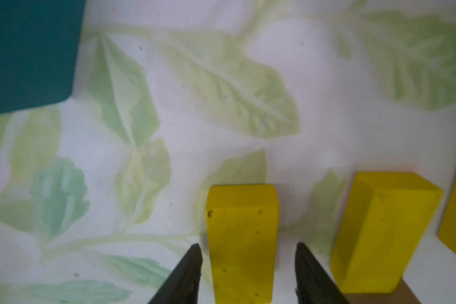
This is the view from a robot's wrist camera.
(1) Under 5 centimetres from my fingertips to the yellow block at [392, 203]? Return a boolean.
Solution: False
